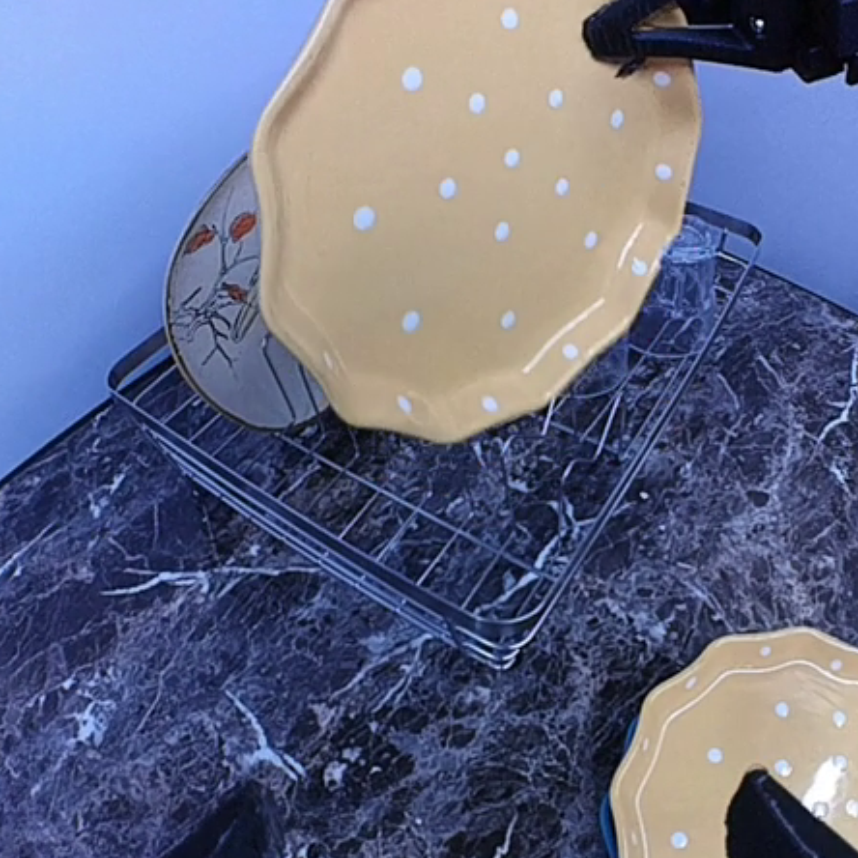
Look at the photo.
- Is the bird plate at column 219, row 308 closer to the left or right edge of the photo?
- left
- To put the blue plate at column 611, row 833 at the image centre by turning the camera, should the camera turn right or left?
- right
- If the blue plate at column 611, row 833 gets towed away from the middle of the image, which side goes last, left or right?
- left
